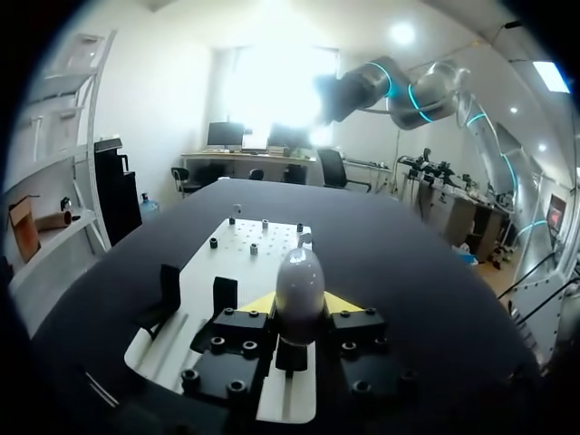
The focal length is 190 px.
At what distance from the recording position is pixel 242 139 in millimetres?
2213

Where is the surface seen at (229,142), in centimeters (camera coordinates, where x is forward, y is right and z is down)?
(223.8, -90.2, -103.8)

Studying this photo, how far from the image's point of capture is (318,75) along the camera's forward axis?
27.7 centimetres

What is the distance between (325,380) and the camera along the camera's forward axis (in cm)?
10.6

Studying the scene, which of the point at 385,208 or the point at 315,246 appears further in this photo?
the point at 385,208

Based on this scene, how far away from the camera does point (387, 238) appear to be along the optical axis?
1.113ft

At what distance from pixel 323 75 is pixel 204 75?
2.726m

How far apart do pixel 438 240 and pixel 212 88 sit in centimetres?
316.2

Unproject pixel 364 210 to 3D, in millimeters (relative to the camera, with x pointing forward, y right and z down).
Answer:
(481, 174, -29)

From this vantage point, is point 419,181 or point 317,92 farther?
point 419,181

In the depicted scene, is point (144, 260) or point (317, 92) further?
point (317, 92)

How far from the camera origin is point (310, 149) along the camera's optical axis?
6.979 feet

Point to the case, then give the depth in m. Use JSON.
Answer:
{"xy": [299, 280], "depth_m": 0.085}

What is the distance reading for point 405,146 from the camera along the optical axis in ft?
7.487

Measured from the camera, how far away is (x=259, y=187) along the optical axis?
0.592 m

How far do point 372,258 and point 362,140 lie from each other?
2.467 m

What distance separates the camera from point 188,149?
2.082m

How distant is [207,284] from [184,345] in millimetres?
81
